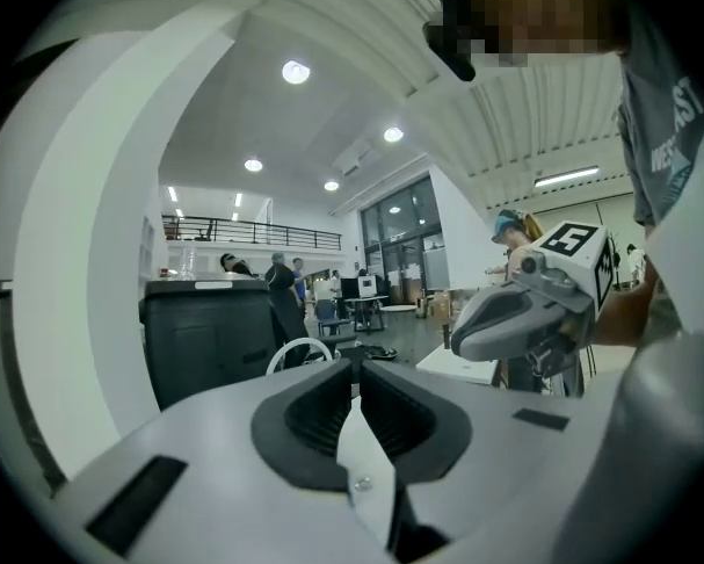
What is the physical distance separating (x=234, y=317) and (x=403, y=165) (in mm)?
5893

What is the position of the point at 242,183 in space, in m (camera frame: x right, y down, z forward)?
(-3.433, -3.068, 4.545)

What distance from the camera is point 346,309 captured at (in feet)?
14.844

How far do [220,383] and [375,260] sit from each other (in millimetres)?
6200

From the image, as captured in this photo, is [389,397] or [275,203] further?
[275,203]

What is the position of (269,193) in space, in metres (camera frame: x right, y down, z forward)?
(-2.802, -3.006, 5.239)

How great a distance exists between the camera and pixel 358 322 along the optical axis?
157.78 inches

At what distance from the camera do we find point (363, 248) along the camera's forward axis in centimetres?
668.2

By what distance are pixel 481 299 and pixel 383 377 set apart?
152 mm

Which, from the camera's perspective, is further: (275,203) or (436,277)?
(275,203)

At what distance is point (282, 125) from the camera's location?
3012mm

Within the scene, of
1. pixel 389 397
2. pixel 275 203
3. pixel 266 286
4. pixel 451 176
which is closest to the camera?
pixel 389 397

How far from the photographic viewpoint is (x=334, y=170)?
4911mm

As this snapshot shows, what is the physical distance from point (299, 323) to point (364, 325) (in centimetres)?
284.4

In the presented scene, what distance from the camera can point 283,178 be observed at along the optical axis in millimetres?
4924

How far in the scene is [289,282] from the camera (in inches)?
48.91

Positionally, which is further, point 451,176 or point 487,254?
point 487,254

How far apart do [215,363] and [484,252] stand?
500.0 centimetres

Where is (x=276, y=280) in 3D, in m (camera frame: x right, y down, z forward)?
(-0.485, -0.010, 1.075)

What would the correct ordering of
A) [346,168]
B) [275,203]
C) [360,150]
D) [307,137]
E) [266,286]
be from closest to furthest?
[266,286] → [307,137] → [360,150] → [346,168] → [275,203]

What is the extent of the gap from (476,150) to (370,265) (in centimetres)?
514.1

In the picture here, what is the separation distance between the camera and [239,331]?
62.2 cm

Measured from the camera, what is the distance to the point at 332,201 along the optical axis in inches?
262.48
